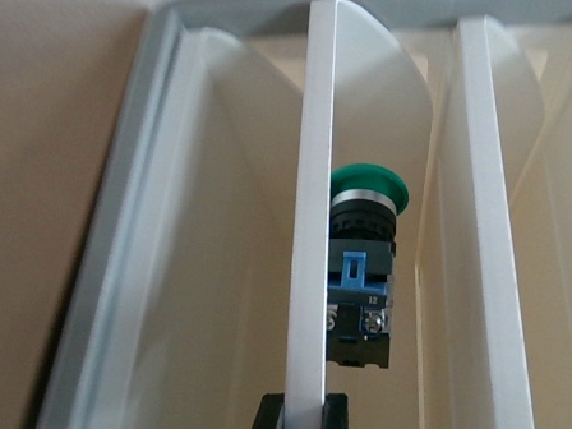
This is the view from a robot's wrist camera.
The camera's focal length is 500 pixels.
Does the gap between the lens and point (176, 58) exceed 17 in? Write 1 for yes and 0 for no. 0
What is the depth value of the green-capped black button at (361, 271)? It's 7.3 in away.
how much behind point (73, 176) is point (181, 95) About 1.4 in.
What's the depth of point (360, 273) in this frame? It's 7.2 in away.
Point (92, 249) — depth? I'd estimate 7.5 in.
